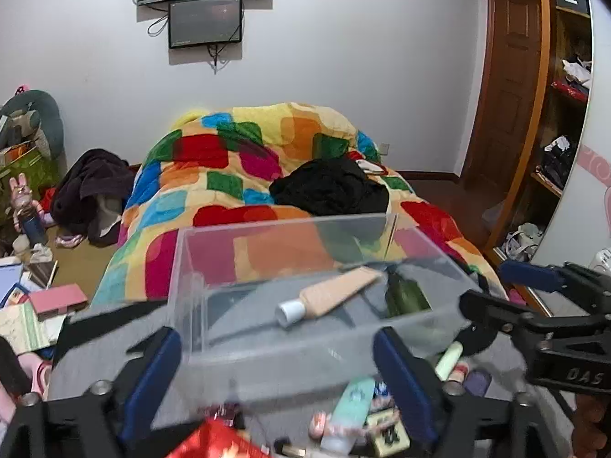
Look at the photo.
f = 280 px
**From the camera, how far is the beige tube seen at (x=317, y=300) (meters)? No need to be exact.**
About 0.28 metres from the camera.

**How far away from the viewer does the colourful quilt seen at (x=210, y=172) sit (meters)? No need to be exact.**
The camera is 0.70 metres from the colourful quilt seen at (x=210, y=172).

**Would the beige tube seen at (x=317, y=300) make it through a 0.01 metres-wide passage? (Y/N)**
N

